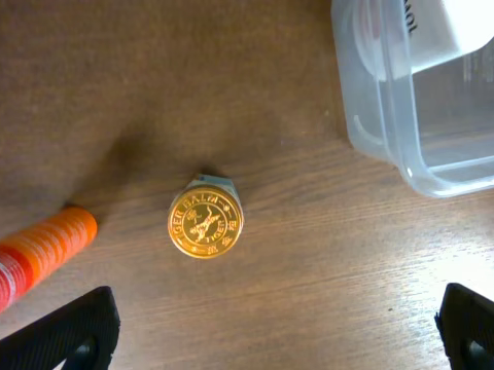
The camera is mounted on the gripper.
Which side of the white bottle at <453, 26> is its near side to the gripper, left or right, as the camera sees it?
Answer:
Left.
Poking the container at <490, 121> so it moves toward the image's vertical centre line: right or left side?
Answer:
Right.
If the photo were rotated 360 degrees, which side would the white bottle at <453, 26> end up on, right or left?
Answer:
Right.
